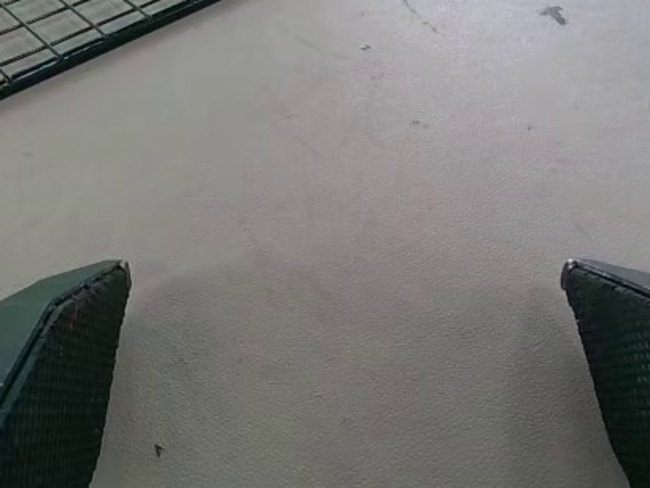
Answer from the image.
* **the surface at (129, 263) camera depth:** 0.115m
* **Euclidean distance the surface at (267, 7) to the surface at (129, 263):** 0.093m
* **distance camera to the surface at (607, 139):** 0.143m
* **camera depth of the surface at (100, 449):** 0.091m
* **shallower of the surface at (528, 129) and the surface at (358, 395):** the surface at (358, 395)
